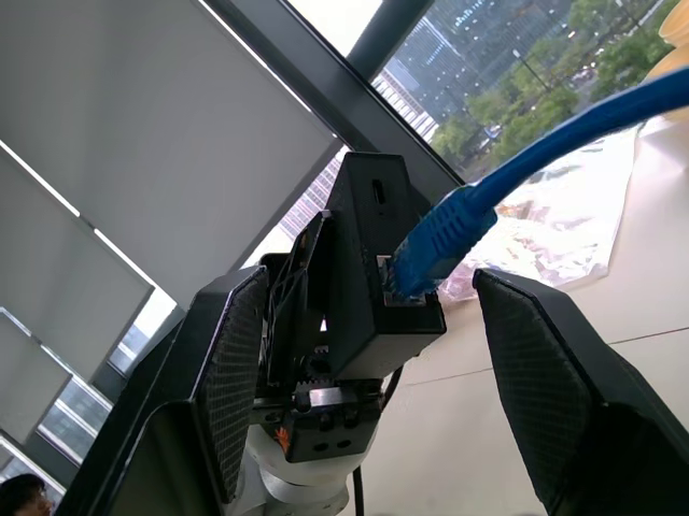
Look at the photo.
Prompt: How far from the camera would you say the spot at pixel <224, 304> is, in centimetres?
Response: 7.4 cm

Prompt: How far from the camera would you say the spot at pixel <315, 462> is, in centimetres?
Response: 20.0 cm

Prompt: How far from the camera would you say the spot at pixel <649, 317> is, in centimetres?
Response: 32.0 cm

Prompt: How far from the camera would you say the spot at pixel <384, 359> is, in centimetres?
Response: 12.9 cm

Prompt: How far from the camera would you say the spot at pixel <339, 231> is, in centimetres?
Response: 14.2 cm

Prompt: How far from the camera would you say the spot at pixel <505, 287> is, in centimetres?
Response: 8.5 cm

